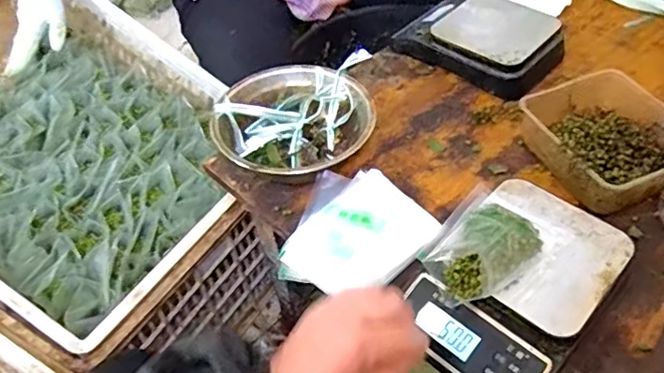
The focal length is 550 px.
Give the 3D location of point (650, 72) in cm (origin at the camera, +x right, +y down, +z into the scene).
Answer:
(44.9, -16.1, 75.6)

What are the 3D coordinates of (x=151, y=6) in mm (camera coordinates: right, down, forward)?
(-611, -610, 1933)

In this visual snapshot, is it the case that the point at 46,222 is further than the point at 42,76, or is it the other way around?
the point at 42,76

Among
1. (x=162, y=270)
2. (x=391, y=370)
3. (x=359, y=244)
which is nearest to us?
(x=391, y=370)

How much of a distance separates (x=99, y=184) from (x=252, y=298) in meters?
0.343

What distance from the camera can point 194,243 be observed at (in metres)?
0.785

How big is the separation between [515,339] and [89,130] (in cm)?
71.8

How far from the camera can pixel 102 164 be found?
0.838 metres

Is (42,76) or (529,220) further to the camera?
(42,76)

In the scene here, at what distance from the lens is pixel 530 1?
0.894 m

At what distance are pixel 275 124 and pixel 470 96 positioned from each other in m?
0.271

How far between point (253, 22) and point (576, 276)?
0.735 metres

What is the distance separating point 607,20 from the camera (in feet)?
2.798

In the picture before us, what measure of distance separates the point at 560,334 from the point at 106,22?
871 mm

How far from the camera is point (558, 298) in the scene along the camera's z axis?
47.7cm

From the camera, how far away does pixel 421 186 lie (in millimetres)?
649

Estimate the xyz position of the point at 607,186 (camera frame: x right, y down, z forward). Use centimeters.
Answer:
(28.9, -0.1, 56.1)

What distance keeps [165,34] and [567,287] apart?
1.655m

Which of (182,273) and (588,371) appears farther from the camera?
(182,273)

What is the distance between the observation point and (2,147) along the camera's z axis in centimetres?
83.4

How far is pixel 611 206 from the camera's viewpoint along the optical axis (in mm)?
570

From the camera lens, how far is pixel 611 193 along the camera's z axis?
56.2cm

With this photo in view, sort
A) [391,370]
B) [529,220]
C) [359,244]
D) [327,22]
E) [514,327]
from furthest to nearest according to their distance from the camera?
[327,22] → [359,244] → [529,220] → [514,327] → [391,370]
